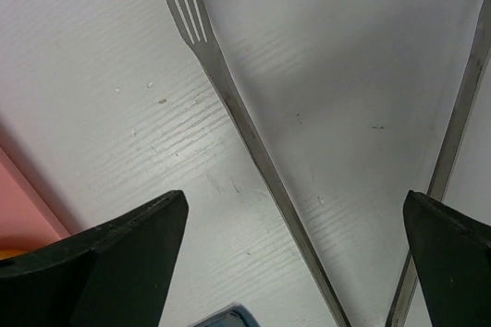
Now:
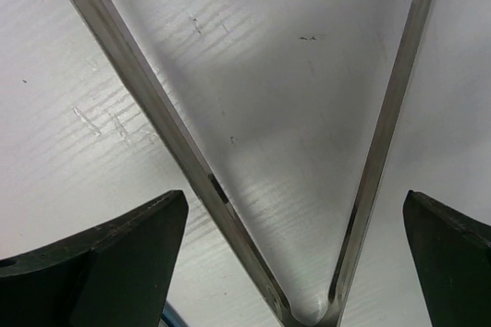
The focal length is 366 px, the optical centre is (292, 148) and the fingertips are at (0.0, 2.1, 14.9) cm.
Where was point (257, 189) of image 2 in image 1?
[335, 237]
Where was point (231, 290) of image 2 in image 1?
[309, 317]
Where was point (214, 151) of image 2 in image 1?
[305, 207]
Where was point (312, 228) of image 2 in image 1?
[375, 270]
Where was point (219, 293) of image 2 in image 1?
[299, 319]
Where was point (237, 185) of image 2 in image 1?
[320, 233]
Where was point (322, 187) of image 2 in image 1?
[385, 237]
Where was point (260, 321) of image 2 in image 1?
out of view
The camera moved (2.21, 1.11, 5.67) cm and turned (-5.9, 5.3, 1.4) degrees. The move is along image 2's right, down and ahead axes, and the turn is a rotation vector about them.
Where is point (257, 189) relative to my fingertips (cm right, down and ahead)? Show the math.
Same point in image 1: (335, 237)
Lens distortion: small
Without the rotation = (335, 237) rotated by (5.9, -5.3, -1.4) degrees = (302, 197)
Shift in x = 302 − 257 = 45 px
Pixels from centre = 302 − 292 = 10 px
Depth = (focal length × move right − pixels from centre × move ahead) ÷ shift = (366 × 2.21 − 10 × 5.67) ÷ 45 = (808.86 − 56.7) ÷ 45 = 752.16 ÷ 45 = 16.7 cm
Right of the camera = (x − centre x) × depth ÷ focal length = (257 − 292) × 16.7 ÷ 366 = -1.6 cm
Down from the camera = (y − centre y) × depth ÷ focal length = (189 − 148) × 16.7 ÷ 366 = 1.9 cm
Offset = (right, down, depth) − fingertips = (-1.6, 1.9, 16.7) − (0.0, 2.1, 14.9) = (-1.6, -0.2, 1.8) cm
Between the fingers? maybe
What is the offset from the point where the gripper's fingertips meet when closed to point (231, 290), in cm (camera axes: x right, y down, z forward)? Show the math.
Same point in image 1: (309, 317)
Lens distortion: small
Without the rotation = (309, 317) rotated by (5.9, -5.3, -1.4) degrees = (279, 273)
Shift in x = 279 − 231 = 48 px
Pixels from centre = 279 − 292 = -13 px
Depth = (focal length × move right − pixels from centre × move ahead) ÷ shift = (366 × 2.21 − (-13) × 5.67) ÷ 48 = (808.86 − (-73.71)) ÷ 48 = 882.57 ÷ 48 = 18.4 cm
Right of the camera = (x − centre x) × depth ÷ focal length = (231 − 292) × 18.4 ÷ 366 = -3.1 cm
Down from the camera = (y − centre y) × depth ÷ focal length = (290 − 148) × 18.4 ÷ 366 = 7.1 cm
Offset = (right, down, depth) − fingertips = (-3.1, 7.1, 18.4) − (0.0, 2.1, 14.9) = (-3.1, 5.0, 3.5) cm
Between the fingers? no
